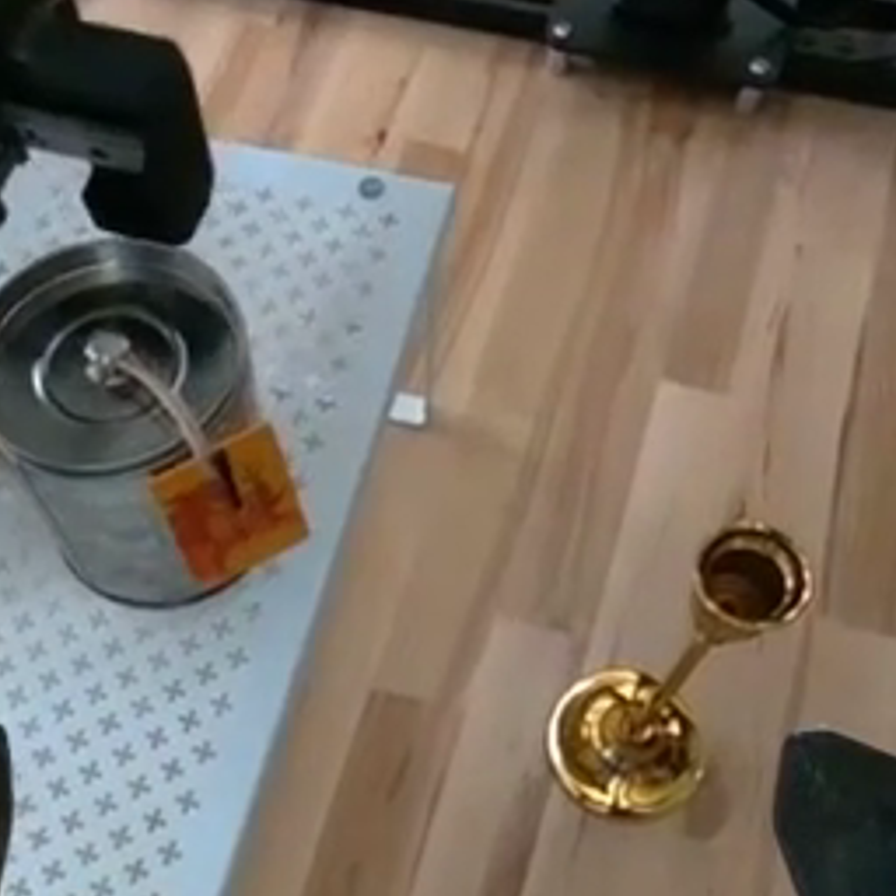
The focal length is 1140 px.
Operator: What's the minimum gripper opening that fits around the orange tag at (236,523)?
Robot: approximately 35 millimetres
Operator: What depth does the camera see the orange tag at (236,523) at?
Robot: approximately 311 millimetres
